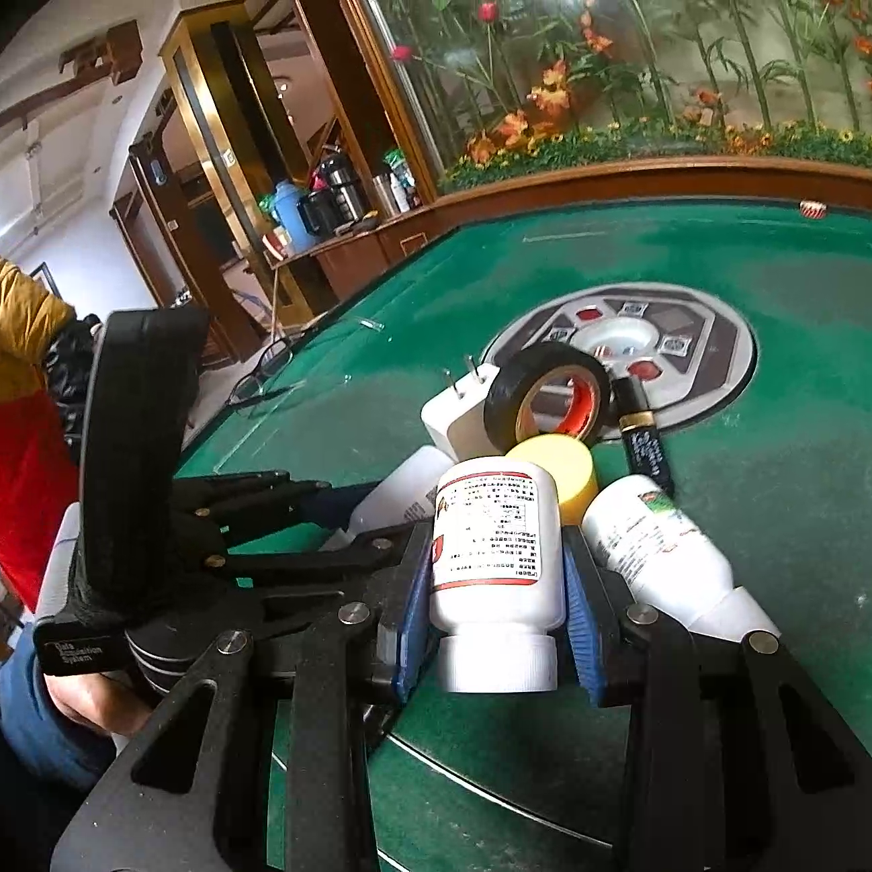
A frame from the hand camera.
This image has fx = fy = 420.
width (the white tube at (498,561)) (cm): 3
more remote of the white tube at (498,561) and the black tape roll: black tape roll
